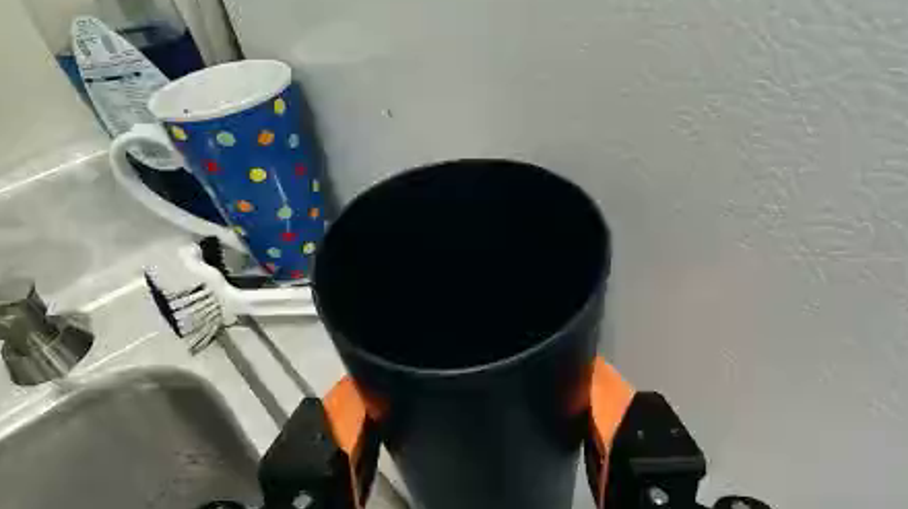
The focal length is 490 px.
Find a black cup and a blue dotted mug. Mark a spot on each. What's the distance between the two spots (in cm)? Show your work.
Black cup: at (463, 270), depth ≈ 16.8 cm
Blue dotted mug: at (234, 116), depth ≈ 28.9 cm
Difference across the image ≈ 16.7 cm
Depth difference = 28.9 - 16.8 = 12.1 cm
Straight-line distance = sqrt(difference across the image^2 + depth difference^2) = sqrt(16.7^2 + 12.1^2) = 20.6 cm
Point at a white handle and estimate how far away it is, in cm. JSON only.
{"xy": [141, 132], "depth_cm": 31.5}
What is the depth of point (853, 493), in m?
0.163
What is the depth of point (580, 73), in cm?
15.9
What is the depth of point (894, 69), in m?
0.101
